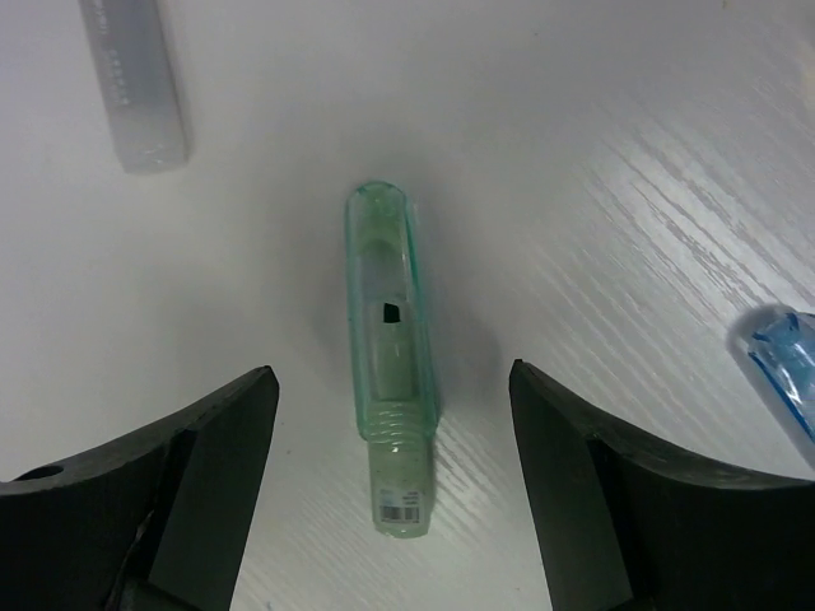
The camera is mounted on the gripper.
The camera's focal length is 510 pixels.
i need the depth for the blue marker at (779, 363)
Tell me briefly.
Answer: Estimated at 5.6 inches.
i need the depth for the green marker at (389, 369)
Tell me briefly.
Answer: Estimated at 6.4 inches.
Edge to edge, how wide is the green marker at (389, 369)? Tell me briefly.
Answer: It measures about 1.1 inches.
